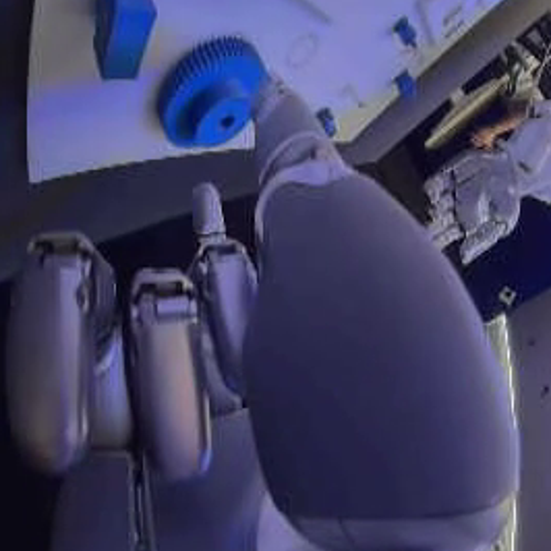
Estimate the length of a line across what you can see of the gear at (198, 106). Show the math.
Physical size ≈ 5.7 cm
Edges: (167, 138), (255, 50)
Apparent size = √((255 − 167)² + (138 − 50)²) = 124 px
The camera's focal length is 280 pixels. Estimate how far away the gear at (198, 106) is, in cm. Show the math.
Depth = focal length × physical size / apparent size = 280 × 5.7 / 124 = 12.9 cm
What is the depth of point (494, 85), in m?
1.165
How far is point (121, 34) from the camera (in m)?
0.063
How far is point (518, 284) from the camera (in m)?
2.019
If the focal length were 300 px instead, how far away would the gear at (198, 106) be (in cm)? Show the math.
Depth = focal length × physical size / apparent size = 300 × 5.7 / 124 = 13.8 cm
